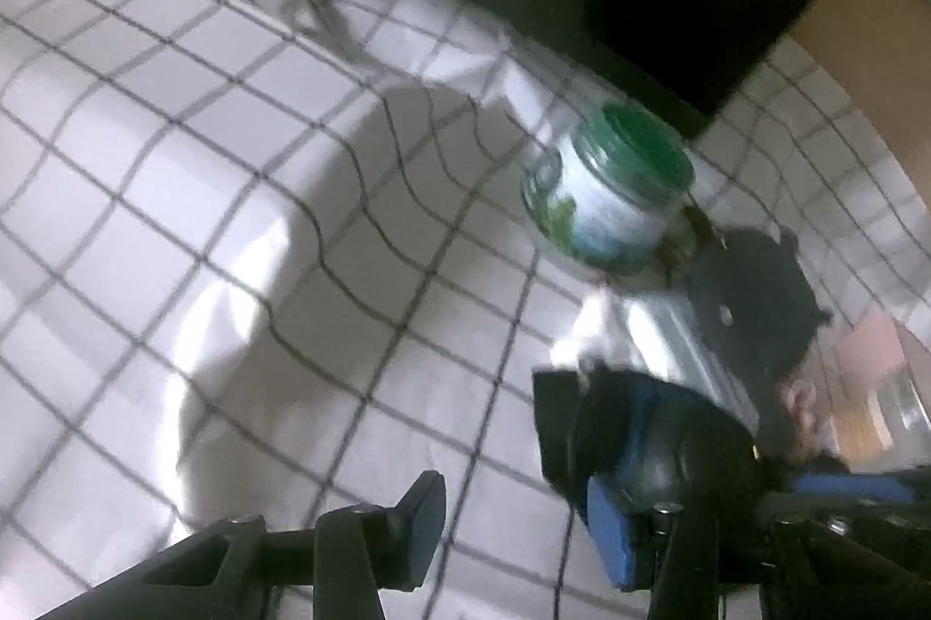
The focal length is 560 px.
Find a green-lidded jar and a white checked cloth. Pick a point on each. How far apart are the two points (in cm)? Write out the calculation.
Green-lidded jar: at (601, 197), depth: about 28.0 cm
White checked cloth: at (231, 263), depth: about 18.3 cm
Offset across the image: about 15.6 cm
Depth offset = 28.0 - 18.3 = 9.7 cm
Total distance = sqrt(offset across the image^2 + depth offset^2) = sqrt(15.6^2 + 9.7^2) = 18.4 cm
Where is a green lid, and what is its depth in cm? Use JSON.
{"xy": [630, 146], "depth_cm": 27.2}
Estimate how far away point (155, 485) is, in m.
0.145
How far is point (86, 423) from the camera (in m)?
0.141
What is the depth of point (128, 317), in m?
0.164
